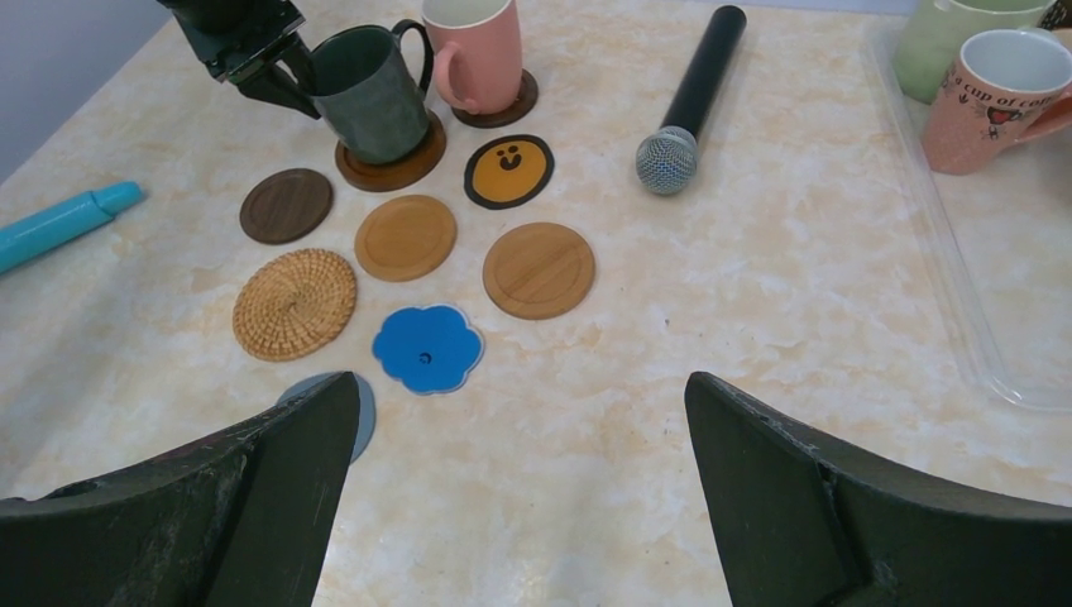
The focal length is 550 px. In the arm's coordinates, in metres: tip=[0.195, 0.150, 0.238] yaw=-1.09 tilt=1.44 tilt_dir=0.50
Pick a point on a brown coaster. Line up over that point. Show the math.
Brown coaster: pixel (296, 302)
Going straight down, the gripper lands at: (577, 536)
Offset right in the image: about -0.227 m
Offset up in the image: about 0.186 m
Image right, in the arm's axes = (cos(yaw), sin(yaw)) = (cos(-1.09), sin(-1.09)) = (0.462, -0.887)
Image up, in the arm's axes = (-sin(yaw), cos(yaw)) = (0.887, 0.462)
Move = offset right * image right + offset up * image up = -0.227 * (0.462, -0.887) + 0.186 * (0.887, 0.462) = (0.060, 0.287) m
Target = tip + move = (0.195, 0.150) + (0.060, 0.287) = (0.255, 0.437) m
Length of the move = sqrt(0.060^2 + 0.287^2) = 0.293 m
Lined up to begin with (within 0.02 m)? 0.293 >= 0.02, so no
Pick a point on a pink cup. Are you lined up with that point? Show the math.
Pink cup: pixel (474, 28)
Going straight down, the gripper lands at: (577, 536)
Offset right in the image: about -0.061 m
Offset up in the image: about 0.370 m
Image right, in the arm's axes = (cos(yaw), sin(yaw)) = (cos(-1.09), sin(-1.09)) = (0.462, -0.887)
Image up, in the arm's axes = (-sin(yaw), cos(yaw)) = (0.887, 0.462)
Move = offset right * image right + offset up * image up = -0.061 * (0.462, -0.887) + 0.370 * (0.887, 0.462) = (0.300, 0.225) m
Target = tip + move = (0.195, 0.150) + (0.300, 0.225) = (0.495, 0.375) m
Length of the move = sqrt(0.300^2 + 0.225^2) = 0.375 m
Lined up (within 0.02 m)? 0.375 >= 0.02, so no
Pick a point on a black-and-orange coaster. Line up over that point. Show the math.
Black-and-orange coaster: pixel (511, 163)
Going straight down, the gripper lands at: (577, 536)
Offset right in the image: about -0.047 m
Offset up in the image: about 0.323 m
Image right, in the arm's axes = (cos(yaw), sin(yaw)) = (cos(-1.09), sin(-1.09)) = (0.462, -0.887)
Image up, in the arm's axes = (-sin(yaw), cos(yaw)) = (0.887, 0.462)
Move = offset right * image right + offset up * image up = -0.047 * (0.462, -0.887) + 0.323 * (0.887, 0.462) = (0.265, 0.191) m
Target = tip + move = (0.195, 0.150) + (0.265, 0.191) = (0.460, 0.341) m
Length of the move = sqrt(0.265^2 + 0.191^2) = 0.327 m
Lined up to begin with (within 0.02 m)? 0.327 >= 0.02, so no
